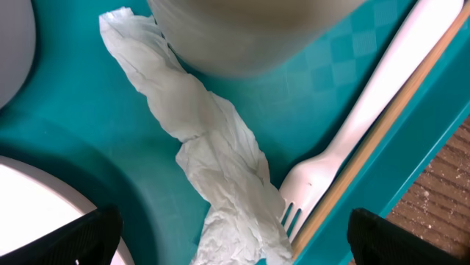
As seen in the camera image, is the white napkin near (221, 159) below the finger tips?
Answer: No.
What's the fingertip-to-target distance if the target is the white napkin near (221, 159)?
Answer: About 1.1 inches.
